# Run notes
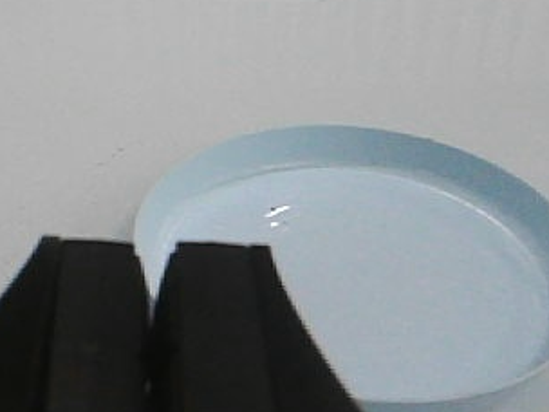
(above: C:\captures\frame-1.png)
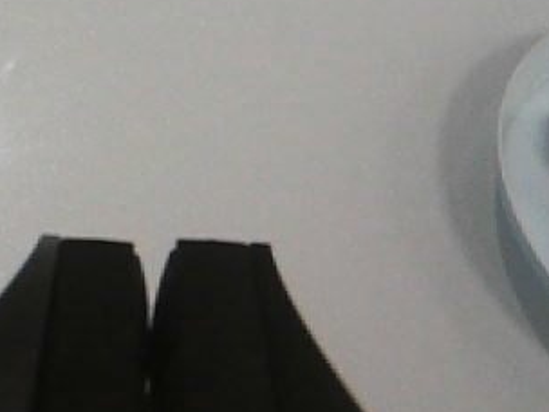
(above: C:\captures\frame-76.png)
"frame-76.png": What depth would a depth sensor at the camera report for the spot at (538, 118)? In camera coordinates, the spot at (538, 118) has a depth of 0.405 m.
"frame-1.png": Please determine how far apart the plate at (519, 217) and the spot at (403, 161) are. Between the plate at (519, 217) and the spot at (403, 161), the distance is 0.063 m.
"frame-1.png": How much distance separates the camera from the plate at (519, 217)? Seen from the camera, the plate at (519, 217) lies at a depth of 0.429 m.
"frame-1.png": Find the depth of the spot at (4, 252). Measured from the camera, the spot at (4, 252) is 0.393 m away.
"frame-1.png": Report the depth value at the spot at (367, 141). The camera is separated from the spot at (367, 141) by 0.466 m.
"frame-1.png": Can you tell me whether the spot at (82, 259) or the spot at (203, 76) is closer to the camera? Looking at the spot at (82, 259) and the spot at (203, 76), what sits nearer the lens is the spot at (82, 259).
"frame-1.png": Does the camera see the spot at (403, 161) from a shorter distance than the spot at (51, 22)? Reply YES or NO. YES
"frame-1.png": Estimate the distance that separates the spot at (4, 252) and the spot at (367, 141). The spot at (4, 252) and the spot at (367, 141) are 0.192 m apart.
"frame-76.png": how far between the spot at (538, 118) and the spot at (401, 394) In the real scene, the spot at (538, 118) and the spot at (401, 394) are separated by 0.144 m, point to point.
